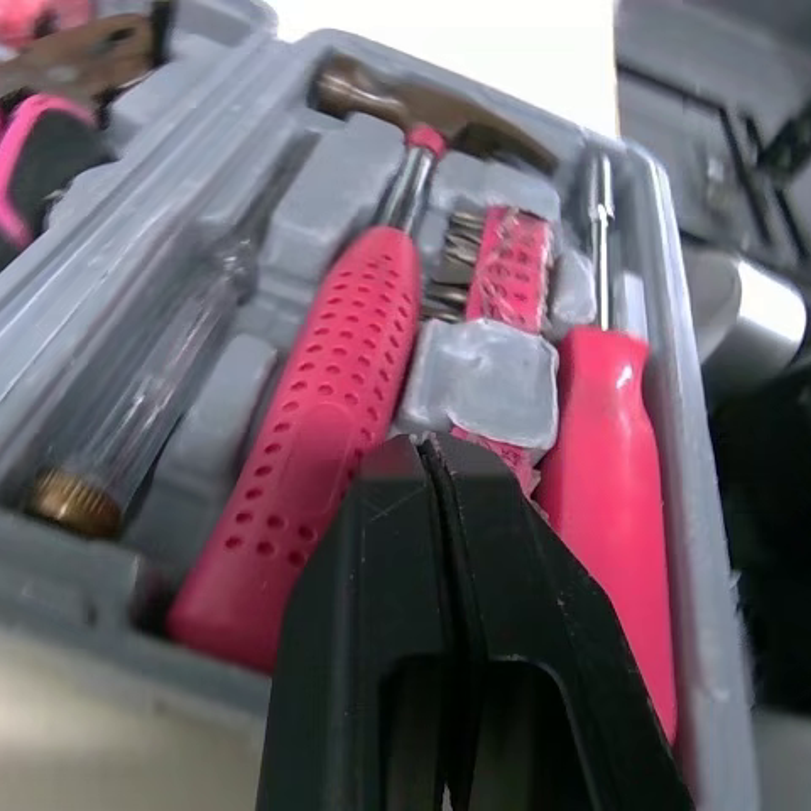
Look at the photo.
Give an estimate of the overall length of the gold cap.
Approximately 1.3 cm.
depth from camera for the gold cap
Approximately 9.1 cm.
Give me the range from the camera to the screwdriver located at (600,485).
Approximately 11.0 cm.
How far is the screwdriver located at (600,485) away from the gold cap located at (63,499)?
Approximately 8.3 cm.
